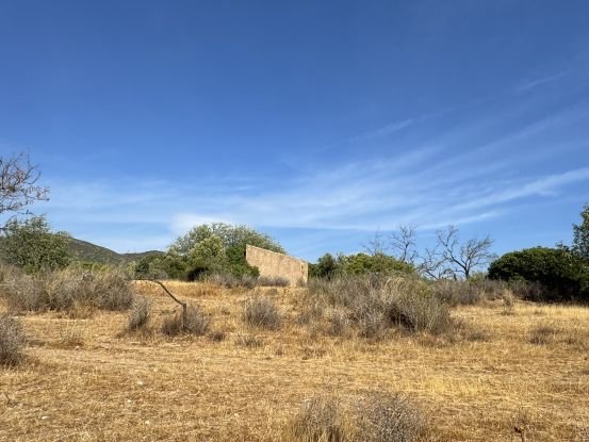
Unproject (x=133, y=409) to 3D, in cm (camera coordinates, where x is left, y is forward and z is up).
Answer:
(155, 518, -183)

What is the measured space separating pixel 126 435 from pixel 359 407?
2.05 meters

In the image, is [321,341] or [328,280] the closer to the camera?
[321,341]

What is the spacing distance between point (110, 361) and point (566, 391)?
6.06m

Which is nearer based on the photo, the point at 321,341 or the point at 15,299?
the point at 321,341

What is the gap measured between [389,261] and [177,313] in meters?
10.9

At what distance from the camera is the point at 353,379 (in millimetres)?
6744

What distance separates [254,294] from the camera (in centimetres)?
1882

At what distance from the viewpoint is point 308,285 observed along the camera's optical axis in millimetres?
20181

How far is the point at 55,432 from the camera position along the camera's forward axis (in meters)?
4.46

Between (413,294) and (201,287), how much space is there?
1076cm

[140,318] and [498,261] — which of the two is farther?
[498,261]

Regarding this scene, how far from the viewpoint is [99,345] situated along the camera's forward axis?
9.13 m

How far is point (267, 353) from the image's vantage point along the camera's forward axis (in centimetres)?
869

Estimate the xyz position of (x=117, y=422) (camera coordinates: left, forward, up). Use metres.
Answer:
(1.56, 4.75, -1.79)

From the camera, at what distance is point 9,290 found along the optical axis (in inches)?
571

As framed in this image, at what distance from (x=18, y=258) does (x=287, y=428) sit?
19.8 feet

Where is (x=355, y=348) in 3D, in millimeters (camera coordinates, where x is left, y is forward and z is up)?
(-1068, 9175, -2235)

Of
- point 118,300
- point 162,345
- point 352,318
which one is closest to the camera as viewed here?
point 162,345

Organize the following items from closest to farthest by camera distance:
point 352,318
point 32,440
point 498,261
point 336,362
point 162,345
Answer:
point 32,440 < point 336,362 < point 162,345 < point 352,318 < point 498,261

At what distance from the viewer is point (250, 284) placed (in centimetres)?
2217

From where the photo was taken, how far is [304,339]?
1013 centimetres

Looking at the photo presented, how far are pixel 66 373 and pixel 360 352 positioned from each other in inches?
181
